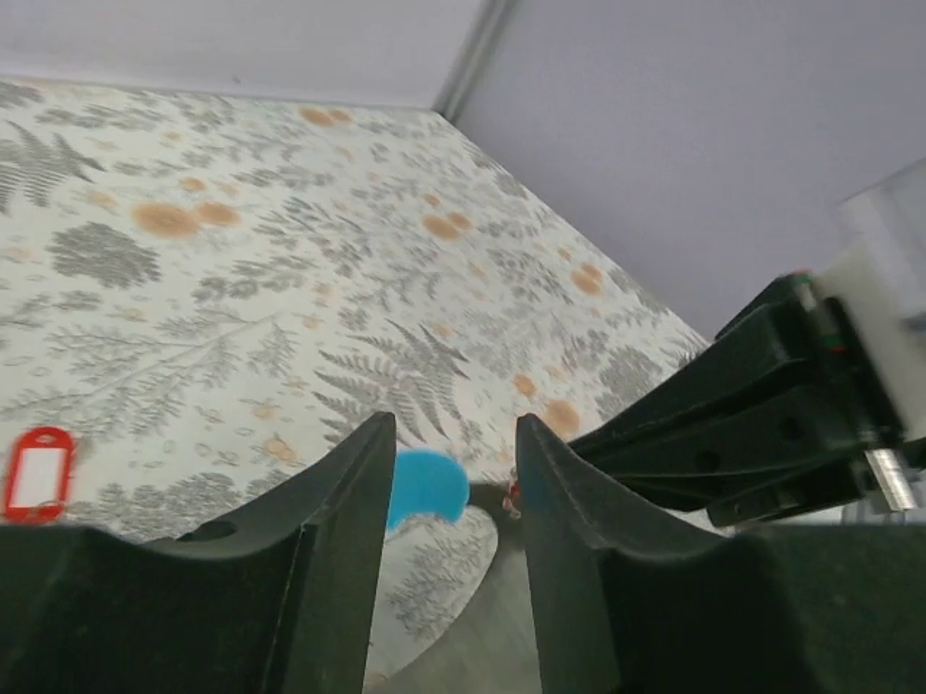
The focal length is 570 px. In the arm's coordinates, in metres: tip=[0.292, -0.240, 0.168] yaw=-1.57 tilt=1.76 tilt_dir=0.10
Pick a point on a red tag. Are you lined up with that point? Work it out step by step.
Red tag: at (44, 454)
Going straight down, the gripper lands at: (286, 658)
Gap right in the image ~ -0.126 m
Gap up in the image ~ 0.059 m
Image right, in the arm's axes = (cos(yaw), sin(yaw)) = (cos(-1.57), sin(-1.57)) = (0.001, -1.000)
Image up, in the arm's axes = (-sin(yaw), cos(yaw)) = (1.000, 0.001)
Move = gap right * image right + gap up * image up = -0.126 * (0.001, -1.000) + 0.059 * (1.000, 0.001) = (0.059, 0.126) m
Target = tip + move = (0.292, -0.240) + (0.059, 0.126) = (0.351, -0.114) m
Distance to move = sqrt(0.059**2 + 0.126**2) = 0.139 m
Lined up (within 0.02 m)? 0.139 >= 0.02, so no
